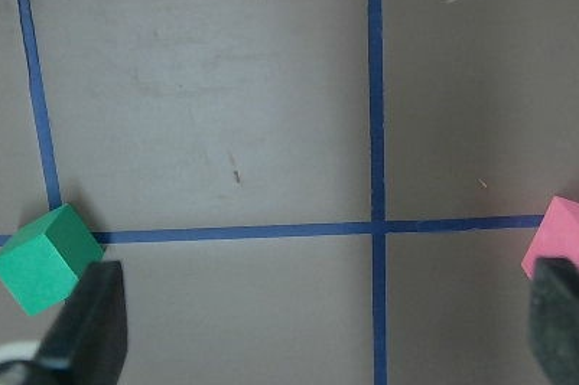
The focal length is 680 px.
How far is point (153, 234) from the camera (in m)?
0.51
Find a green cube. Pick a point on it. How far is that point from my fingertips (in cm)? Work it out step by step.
Where the fingertips would meet: at (327, 270), depth ≈ 15.9 cm
Green cube: at (41, 266), depth ≈ 45.6 cm
Forward = object depth - fingertip depth = 45.6 - 15.9 = 29.7 cm
Right of the fingertips ≈ -17.2 cm
Down from the fingertips ≈ 6.9 cm
Total distance = sqrt(forward^2 + right^2 + down^2) = sqrt(29.7^2 + (-17.2)^2 + 6.9^2) = 35.0 cm
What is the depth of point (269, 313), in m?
0.52
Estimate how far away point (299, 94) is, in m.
0.47
